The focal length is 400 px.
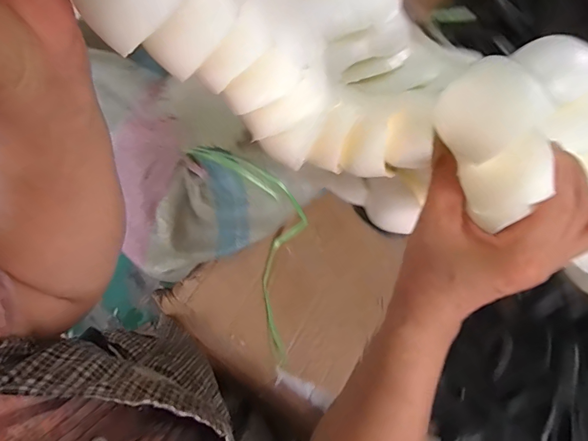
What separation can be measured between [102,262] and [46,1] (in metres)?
0.198

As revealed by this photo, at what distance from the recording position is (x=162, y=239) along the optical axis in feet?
2.231

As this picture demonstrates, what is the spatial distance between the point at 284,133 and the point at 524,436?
2.134 feet

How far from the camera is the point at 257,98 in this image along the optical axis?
190 millimetres

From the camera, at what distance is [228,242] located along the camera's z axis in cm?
71.2

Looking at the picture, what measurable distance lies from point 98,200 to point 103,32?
127mm

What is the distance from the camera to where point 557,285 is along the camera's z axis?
0.691 meters

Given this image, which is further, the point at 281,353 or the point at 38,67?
the point at 281,353

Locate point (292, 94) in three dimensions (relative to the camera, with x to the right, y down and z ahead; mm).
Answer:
(-1, -62, 198)

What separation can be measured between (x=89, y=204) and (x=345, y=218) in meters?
0.551

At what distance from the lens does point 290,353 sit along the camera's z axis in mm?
715

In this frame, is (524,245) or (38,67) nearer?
(38,67)

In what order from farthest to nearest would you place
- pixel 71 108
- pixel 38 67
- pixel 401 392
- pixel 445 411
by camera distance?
pixel 445 411, pixel 401 392, pixel 71 108, pixel 38 67

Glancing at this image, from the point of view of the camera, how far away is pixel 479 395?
657mm

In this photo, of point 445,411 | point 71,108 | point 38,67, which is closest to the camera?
point 38,67

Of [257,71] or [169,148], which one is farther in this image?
[169,148]

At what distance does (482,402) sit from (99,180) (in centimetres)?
67.1

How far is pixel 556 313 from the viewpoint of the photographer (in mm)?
667

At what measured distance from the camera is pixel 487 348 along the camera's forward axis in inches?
26.79

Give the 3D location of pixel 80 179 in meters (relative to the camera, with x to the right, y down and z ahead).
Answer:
(-0.114, -0.022, 0.214)

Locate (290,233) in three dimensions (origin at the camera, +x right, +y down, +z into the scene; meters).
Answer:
(-0.006, 0.024, 0.745)

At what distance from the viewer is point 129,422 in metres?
0.301

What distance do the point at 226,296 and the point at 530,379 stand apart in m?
0.515
